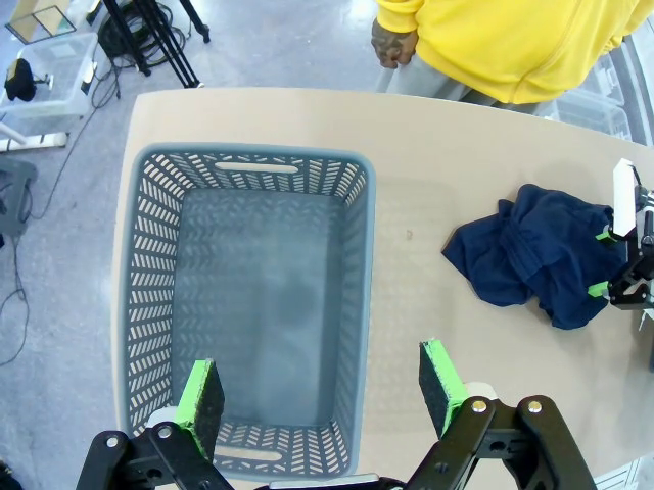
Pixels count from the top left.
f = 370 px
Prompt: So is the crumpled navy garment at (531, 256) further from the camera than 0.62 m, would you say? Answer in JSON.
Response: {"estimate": false}

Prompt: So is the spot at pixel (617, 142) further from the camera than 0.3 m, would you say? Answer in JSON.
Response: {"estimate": true}

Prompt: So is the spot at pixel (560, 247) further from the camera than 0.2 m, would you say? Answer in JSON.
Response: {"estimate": true}

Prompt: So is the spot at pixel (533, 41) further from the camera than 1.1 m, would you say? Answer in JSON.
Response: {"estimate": false}

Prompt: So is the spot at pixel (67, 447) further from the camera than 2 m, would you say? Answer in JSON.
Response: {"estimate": false}

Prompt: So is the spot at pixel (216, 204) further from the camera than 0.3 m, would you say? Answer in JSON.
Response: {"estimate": true}

